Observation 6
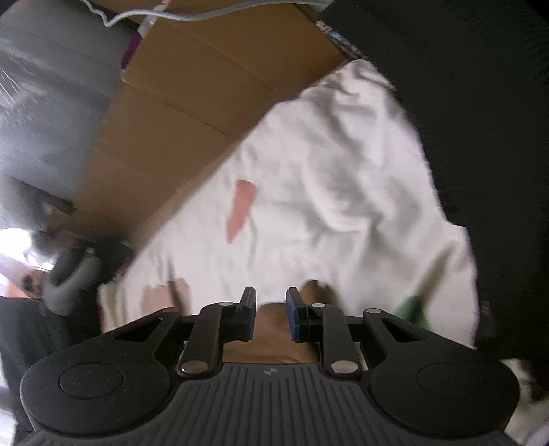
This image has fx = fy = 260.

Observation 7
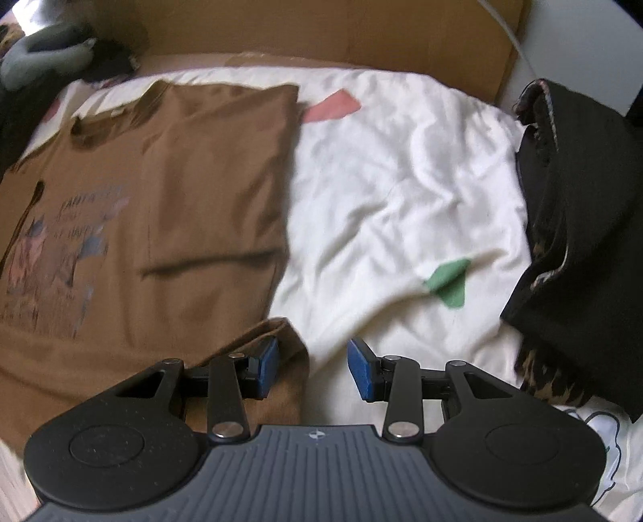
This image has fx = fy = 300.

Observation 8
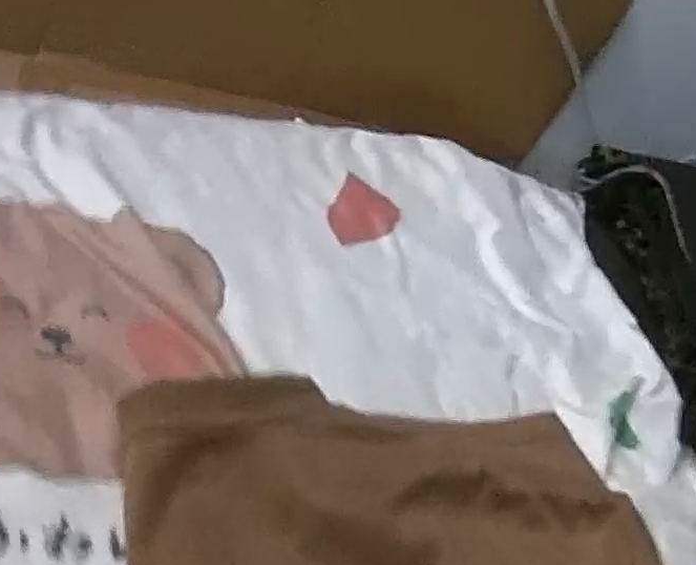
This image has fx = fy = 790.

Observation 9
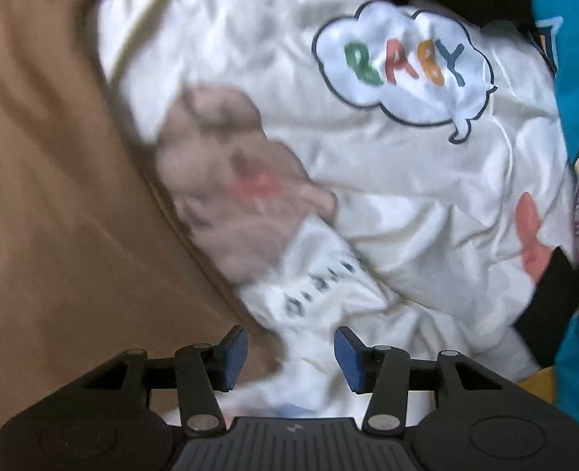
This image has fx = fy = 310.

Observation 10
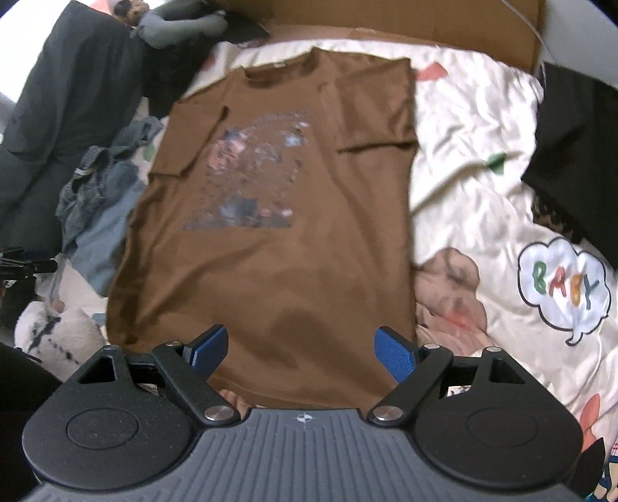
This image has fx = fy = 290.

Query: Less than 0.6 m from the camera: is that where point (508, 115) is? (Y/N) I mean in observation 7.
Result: Y.
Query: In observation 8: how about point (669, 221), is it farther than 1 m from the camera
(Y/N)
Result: N.
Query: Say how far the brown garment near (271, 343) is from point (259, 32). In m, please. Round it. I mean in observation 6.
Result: 0.31 m.
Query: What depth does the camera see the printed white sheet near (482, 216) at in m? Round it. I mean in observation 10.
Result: 0.33 m.
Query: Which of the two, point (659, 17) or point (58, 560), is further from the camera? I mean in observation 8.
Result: Point (659, 17).
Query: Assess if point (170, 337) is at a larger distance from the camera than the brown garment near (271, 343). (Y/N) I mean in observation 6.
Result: N.
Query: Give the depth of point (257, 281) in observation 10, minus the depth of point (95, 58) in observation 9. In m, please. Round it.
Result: 0.19 m.
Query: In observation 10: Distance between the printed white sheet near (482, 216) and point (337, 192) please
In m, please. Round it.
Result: 0.21 m.
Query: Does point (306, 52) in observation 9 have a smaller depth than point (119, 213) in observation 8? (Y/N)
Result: Y.
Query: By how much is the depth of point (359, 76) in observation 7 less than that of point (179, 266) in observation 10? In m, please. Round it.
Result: 0.13 m.
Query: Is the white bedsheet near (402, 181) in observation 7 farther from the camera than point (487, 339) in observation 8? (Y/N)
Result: N.
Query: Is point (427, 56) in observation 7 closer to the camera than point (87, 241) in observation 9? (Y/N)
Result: N.
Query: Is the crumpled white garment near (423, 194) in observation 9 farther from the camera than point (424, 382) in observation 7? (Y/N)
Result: Y.
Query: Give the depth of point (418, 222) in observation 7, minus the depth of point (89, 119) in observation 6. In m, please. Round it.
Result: -0.15 m.
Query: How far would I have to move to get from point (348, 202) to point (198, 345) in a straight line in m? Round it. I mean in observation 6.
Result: 0.16 m.
